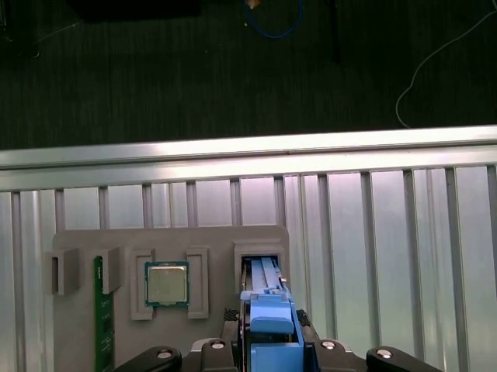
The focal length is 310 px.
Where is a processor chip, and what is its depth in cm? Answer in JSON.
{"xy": [166, 283], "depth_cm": 25.4}
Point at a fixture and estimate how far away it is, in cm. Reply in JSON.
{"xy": [85, 240], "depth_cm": 26.4}
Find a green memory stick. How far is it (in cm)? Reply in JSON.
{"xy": [99, 311], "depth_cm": 24.3}
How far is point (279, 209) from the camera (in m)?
0.279
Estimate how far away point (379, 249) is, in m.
0.279
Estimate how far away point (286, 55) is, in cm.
110.5
